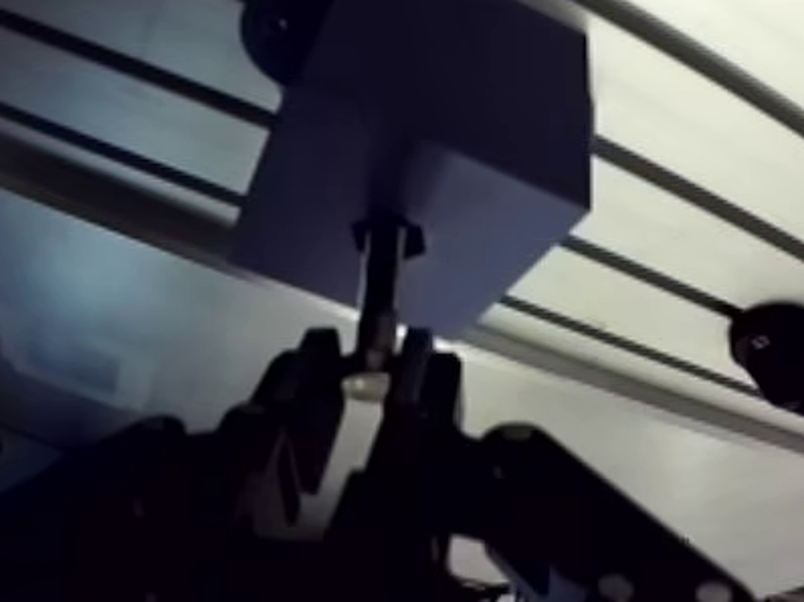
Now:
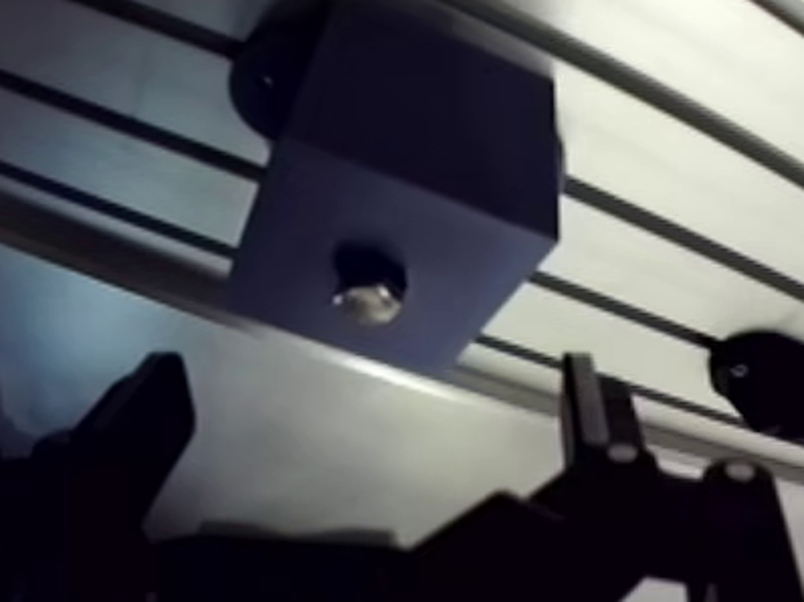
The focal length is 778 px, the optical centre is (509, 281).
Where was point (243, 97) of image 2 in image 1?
[255, 41]
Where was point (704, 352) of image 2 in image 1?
[725, 321]
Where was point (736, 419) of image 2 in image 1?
[751, 388]
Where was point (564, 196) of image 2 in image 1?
[594, 159]
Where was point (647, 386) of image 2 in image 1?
[664, 352]
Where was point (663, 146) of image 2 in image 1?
[698, 110]
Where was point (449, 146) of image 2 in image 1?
[475, 103]
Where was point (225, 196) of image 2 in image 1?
[234, 143]
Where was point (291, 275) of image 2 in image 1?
[301, 234]
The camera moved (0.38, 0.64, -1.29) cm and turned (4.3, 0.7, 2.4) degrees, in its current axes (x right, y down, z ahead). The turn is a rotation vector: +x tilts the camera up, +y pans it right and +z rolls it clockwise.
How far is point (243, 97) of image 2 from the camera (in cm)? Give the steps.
In image 1: (255, 41)
Lens distortion: too large to triangulate
Depth ≈ 23.4 cm
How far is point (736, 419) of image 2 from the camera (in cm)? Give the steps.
In image 1: (751, 388)
Lens distortion: too large to triangulate
Depth ≈ 41.0 cm
